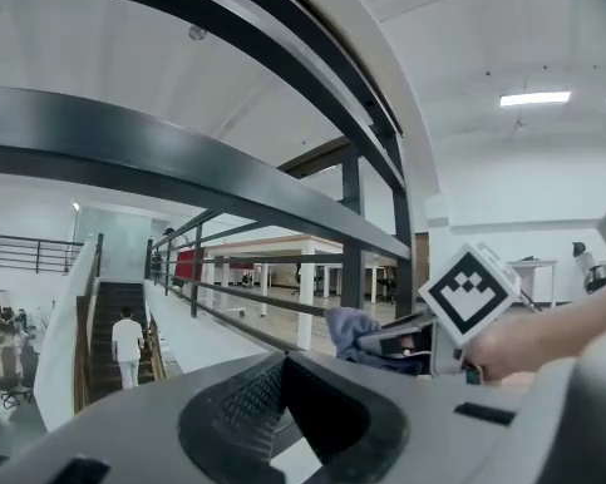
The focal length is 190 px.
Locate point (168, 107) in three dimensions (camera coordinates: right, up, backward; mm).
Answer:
(-2599, 2795, -2863)

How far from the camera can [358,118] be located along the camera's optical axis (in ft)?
0.922

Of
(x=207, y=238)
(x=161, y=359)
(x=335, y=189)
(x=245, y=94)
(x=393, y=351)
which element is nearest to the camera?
(x=393, y=351)

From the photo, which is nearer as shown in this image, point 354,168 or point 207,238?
point 354,168

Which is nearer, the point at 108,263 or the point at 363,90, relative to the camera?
the point at 363,90

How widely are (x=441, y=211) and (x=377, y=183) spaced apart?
1.595 m

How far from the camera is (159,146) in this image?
140mm

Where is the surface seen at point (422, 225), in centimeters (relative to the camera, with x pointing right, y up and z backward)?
(248.4, 38.4, -367.2)

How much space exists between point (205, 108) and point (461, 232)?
5549mm

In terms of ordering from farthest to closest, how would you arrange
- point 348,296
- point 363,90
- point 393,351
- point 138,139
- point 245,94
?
point 245,94
point 348,296
point 363,90
point 393,351
point 138,139

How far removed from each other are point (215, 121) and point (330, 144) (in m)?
4.101

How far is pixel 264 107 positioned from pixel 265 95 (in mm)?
271

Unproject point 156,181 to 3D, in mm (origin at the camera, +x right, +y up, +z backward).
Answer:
(-130, 58, -139)

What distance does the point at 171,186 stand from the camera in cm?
14.2

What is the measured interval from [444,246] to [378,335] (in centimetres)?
412.0

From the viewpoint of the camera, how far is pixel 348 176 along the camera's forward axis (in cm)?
61.0

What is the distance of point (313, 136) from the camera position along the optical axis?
12.689 ft

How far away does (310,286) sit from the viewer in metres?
1.011

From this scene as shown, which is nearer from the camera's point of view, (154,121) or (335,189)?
(154,121)

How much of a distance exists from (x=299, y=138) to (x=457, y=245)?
154.49 inches

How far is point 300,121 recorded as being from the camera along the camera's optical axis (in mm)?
3450

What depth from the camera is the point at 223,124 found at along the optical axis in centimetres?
345.1

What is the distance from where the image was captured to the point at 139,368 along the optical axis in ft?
7.736
